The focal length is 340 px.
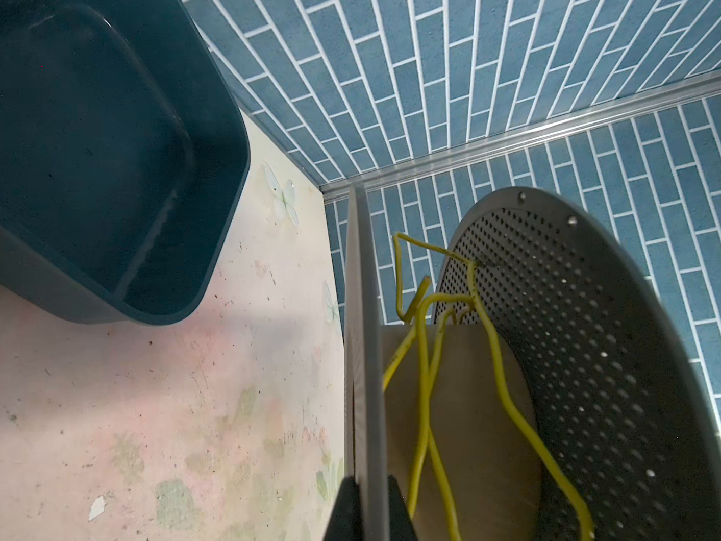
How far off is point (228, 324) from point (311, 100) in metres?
0.371

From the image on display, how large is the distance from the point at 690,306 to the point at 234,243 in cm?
81.0

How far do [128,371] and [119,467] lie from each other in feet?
0.196

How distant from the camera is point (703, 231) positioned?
0.649m

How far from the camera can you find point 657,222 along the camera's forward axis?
26.48 inches

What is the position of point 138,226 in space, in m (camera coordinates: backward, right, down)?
(-0.285, -0.180, -0.033)

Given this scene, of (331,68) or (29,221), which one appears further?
(331,68)

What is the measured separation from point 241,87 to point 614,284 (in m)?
0.556

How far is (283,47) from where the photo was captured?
0.468 meters

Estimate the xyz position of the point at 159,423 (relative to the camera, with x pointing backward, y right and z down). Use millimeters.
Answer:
(-266, -157, 113)

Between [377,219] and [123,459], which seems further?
[377,219]

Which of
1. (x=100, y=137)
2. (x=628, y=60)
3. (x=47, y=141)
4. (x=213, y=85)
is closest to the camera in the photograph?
(x=47, y=141)

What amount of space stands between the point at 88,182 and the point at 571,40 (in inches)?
25.25

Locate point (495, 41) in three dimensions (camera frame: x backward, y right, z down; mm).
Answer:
(-510, 195, -306)

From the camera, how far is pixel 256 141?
0.524 meters

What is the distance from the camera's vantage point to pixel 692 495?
2.49 inches

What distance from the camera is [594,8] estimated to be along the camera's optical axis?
0.485m

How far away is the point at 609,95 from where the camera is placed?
68.9cm

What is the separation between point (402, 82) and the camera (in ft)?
1.841

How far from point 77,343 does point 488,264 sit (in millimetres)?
254

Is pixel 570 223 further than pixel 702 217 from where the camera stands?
No

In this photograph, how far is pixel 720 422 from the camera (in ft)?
1.943

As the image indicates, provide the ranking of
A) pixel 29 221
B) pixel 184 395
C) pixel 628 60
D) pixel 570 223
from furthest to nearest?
pixel 628 60, pixel 184 395, pixel 29 221, pixel 570 223
